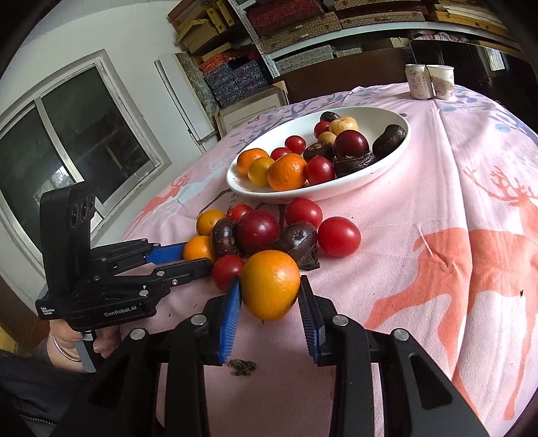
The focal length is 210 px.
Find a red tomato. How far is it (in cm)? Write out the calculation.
Location: (339, 235)
Endpoints: (339, 216), (339, 256)
Span in the image = 256 - 216 = 40 px
Actual span ≈ 2.8 cm
Depth = focal length · actual span / span in the image = 210 · 2.8 / 40 = 14.7 cm
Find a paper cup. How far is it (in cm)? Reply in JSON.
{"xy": [417, 85], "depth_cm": 30.3}
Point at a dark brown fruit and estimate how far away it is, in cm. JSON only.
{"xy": [393, 137], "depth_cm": 16.7}
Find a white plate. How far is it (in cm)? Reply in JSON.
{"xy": [372, 120], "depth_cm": 25.7}
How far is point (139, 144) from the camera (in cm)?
118.8
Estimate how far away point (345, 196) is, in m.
0.194
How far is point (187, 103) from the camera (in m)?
1.321
